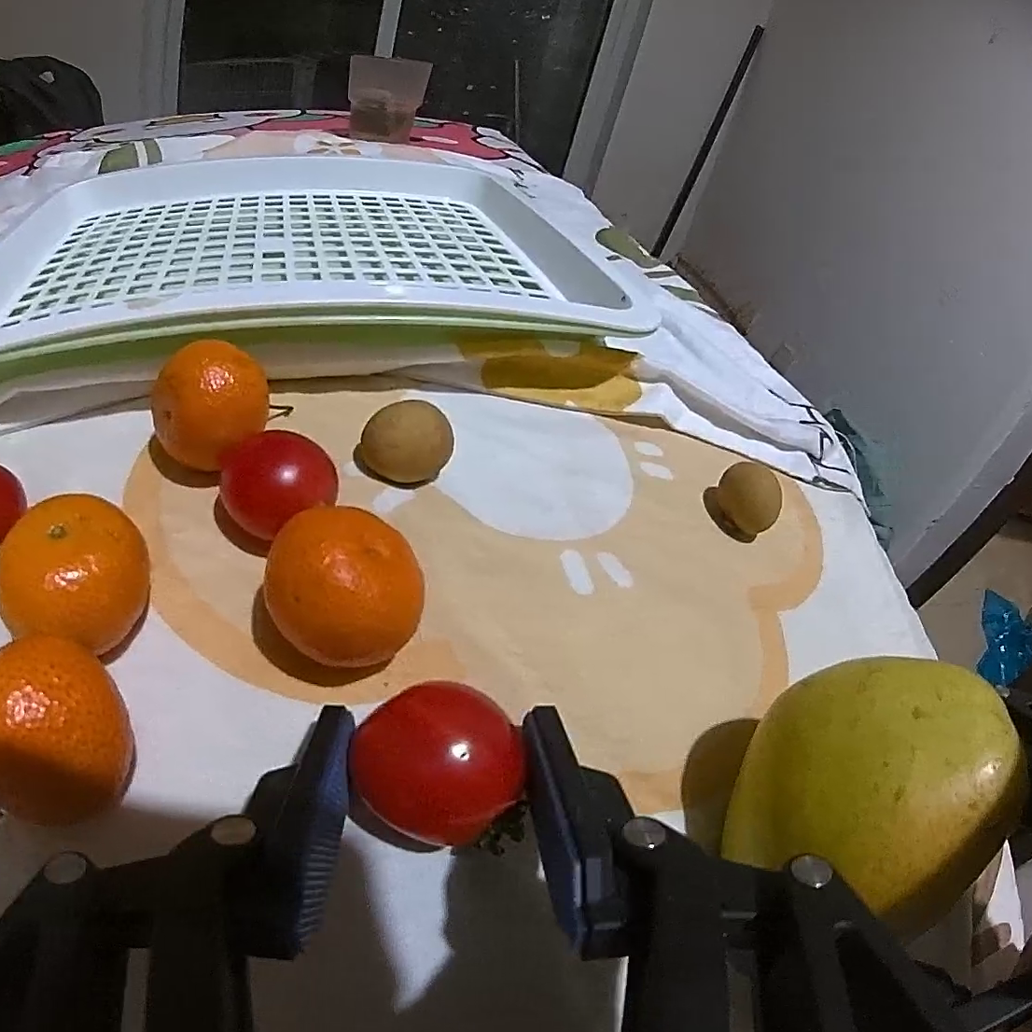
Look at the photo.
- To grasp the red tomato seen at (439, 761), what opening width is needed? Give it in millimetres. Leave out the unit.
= 33
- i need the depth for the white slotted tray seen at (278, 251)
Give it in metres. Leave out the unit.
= 0.250
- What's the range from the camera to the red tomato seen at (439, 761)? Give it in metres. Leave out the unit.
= 0.100
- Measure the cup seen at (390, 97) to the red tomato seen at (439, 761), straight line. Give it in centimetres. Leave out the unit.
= 63.4
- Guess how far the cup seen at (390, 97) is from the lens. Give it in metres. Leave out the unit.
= 0.442
